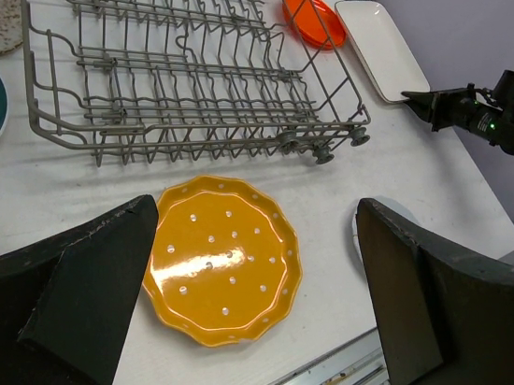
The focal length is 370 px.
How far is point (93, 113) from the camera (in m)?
0.444
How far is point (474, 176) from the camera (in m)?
0.763
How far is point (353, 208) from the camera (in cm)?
56.7
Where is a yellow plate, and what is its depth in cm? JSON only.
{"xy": [223, 275], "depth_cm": 41.8}
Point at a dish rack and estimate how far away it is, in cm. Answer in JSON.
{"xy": [169, 55], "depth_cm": 54.6}
